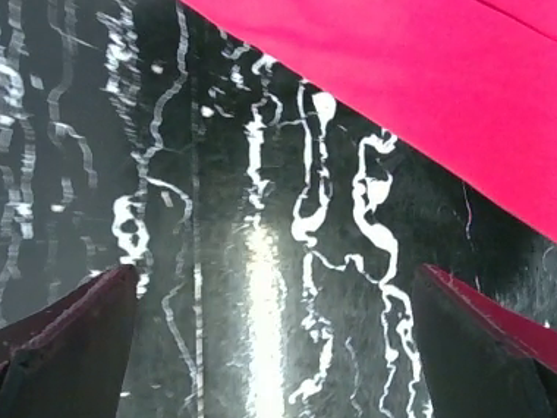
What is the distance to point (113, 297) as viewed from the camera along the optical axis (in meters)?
0.130

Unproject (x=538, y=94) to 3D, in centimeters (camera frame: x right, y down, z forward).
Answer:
(14.2, -6.2, 31.0)

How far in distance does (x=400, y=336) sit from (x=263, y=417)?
0.105 meters

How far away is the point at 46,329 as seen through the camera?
0.329 ft

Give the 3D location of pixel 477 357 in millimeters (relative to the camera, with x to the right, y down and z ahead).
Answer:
(36, 27, 103)

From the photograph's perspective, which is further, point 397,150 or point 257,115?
point 257,115

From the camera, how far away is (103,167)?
40.6 centimetres

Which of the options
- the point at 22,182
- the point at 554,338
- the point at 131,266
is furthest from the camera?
the point at 22,182

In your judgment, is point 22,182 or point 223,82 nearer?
point 223,82

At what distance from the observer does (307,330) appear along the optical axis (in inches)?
14.12

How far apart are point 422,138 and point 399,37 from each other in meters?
0.060

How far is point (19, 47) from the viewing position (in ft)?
1.408

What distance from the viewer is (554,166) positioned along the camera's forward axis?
1.011ft

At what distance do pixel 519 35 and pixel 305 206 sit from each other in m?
0.155

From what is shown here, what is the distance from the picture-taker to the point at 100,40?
0.406 meters

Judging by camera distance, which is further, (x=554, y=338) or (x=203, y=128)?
(x=203, y=128)

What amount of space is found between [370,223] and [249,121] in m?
0.101

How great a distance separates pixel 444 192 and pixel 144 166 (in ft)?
0.656

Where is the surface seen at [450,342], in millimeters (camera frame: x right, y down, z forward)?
(36, 28, 119)

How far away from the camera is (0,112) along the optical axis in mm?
435

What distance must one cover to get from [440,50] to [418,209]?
0.091 metres

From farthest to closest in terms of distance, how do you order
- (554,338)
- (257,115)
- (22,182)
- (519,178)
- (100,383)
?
(22,182) > (257,115) > (519,178) > (100,383) > (554,338)

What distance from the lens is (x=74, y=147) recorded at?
1.357 feet
